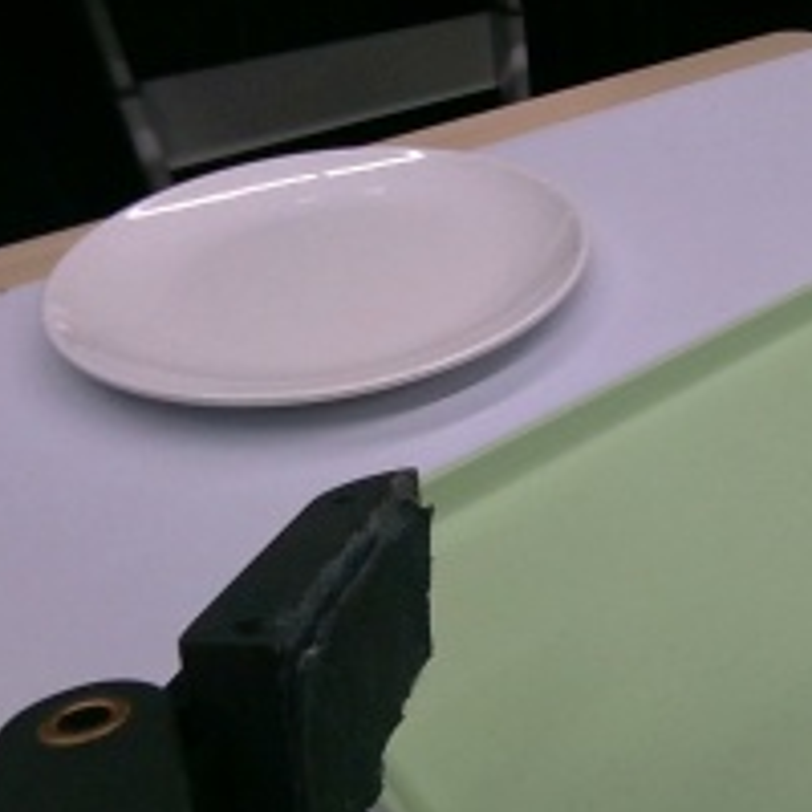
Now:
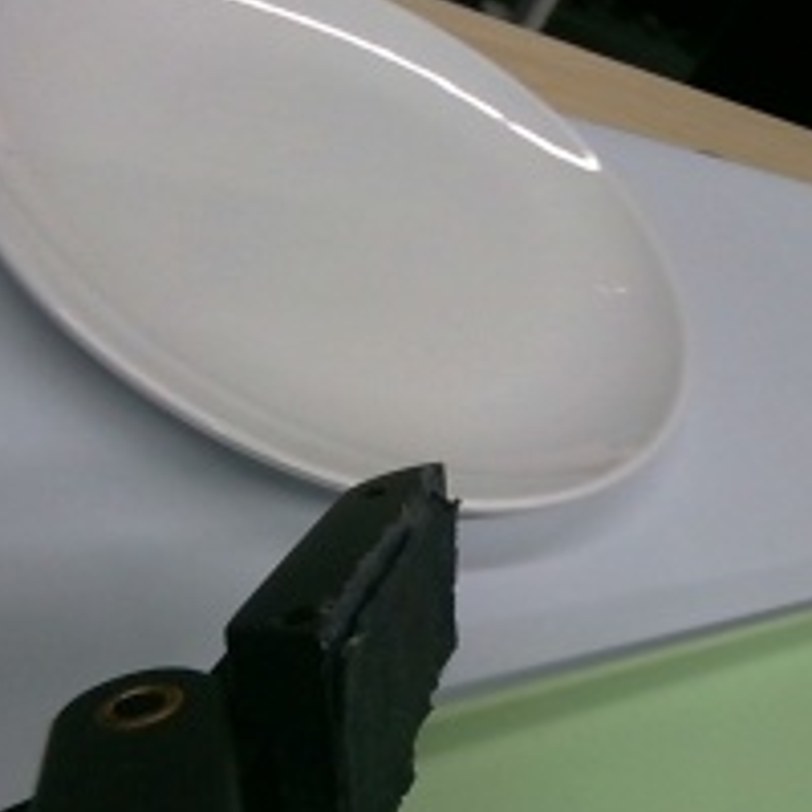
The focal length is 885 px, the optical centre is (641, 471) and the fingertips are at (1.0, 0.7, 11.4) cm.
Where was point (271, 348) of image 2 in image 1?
[294, 362]
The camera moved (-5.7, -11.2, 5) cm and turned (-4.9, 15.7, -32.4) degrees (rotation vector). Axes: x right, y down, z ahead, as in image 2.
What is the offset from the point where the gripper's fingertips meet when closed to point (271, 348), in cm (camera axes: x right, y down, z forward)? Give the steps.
Same point in image 1: (294, 362)
Lens distortion: small
Corrected for the turn = (294, 362) rotated by (4.9, -15.7, 32.4) degrees = (138, -9)
Disparity in y = -9 - 348 = -357 px
Pixels from centre = -9 - 471 = -480 px
Depth = (focal length * move down - pixels from centre * move ahead) / disparity = (885 * (-11.2) - (-480) * 5) / (-357) = (-9912 - (-2400)) / (-357) = -7512 / (-357) = 21.0 cm
Right of the camera = (x - centre x) * depth / focal length = (271 - 641) * 21.0 / 885 = -8.8 cm
Down from the camera = (y - centre y) * depth / focal length = (348 - 471) * 21.0 / 885 = -2.9 cm
From the fingertips = (right, down, depth) - fingertips = (-8.8, -2.9, 21.0) - (1.0, 0.7, 11.4) = (-9.8, -3.6, 9.6) cm
Would closing now pinch that exact spot? no
